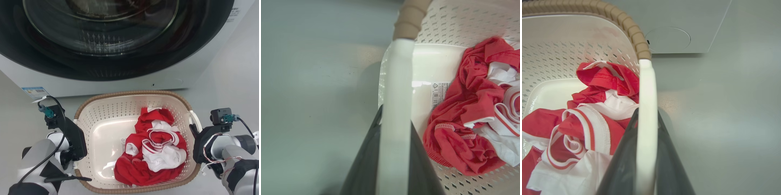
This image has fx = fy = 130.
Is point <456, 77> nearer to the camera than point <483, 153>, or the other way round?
point <483, 153>
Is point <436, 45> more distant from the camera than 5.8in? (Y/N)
Y
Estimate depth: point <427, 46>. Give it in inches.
8.5
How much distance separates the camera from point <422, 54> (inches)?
8.7
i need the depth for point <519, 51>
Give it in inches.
7.6
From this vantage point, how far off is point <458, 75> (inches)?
9.0
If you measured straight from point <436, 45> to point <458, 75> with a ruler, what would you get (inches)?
2.5
